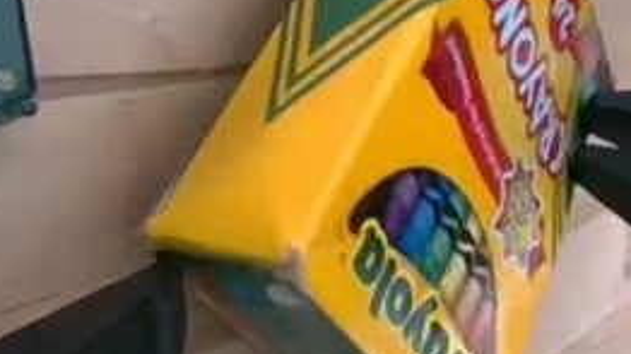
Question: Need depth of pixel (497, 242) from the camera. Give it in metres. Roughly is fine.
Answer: It's roughly 0.14 metres from the lens.

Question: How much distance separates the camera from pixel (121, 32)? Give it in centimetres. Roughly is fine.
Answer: 12 centimetres from the camera.

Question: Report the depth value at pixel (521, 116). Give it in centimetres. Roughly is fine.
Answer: That's 14 centimetres.

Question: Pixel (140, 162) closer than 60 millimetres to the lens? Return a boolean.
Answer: False

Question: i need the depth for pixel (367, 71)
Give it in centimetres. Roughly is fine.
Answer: That's 11 centimetres.

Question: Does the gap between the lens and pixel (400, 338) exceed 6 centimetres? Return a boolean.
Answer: True

